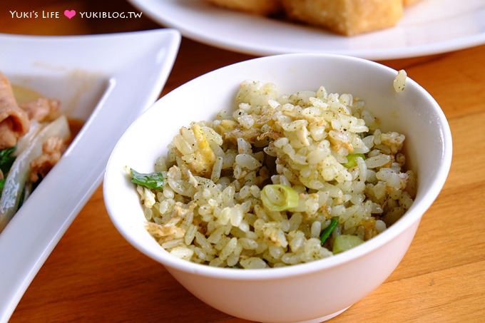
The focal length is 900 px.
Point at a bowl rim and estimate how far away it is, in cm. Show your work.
Location: (314, 264)
Edges: (118, 229), (451, 155)
Size in pixels = √((451 - 118)² + (229 - 155)²) = 341 px
Real size ≈ 10.3 cm
Distance = focal length × real size / size in pixels = 900 × 10.3 / 341 = 27.2 cm
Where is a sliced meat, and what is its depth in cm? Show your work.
Location: (47, 157)
Edges: (31, 180), (61, 138)
Size in pixels = √((61 - 31)² + (180 - 138)²) = 52 px
Real size ≈ 2.4 cm
Distance = focal length × real size / size in pixels = 900 × 2.4 / 52 = 41.5 cm
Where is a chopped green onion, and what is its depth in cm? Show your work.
Location: (279, 197)
Edges: (261, 195), (297, 200)
Size in pixels = √((297 - 261)² + (200 - 195)²) = 36 px
Real size ≈ 1.2 cm
Distance = focal length × real size / size in pixels = 900 × 1.2 / 36 = 30.0 cm
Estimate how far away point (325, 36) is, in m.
0.446
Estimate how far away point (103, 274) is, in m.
0.350
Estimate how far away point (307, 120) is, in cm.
30.2
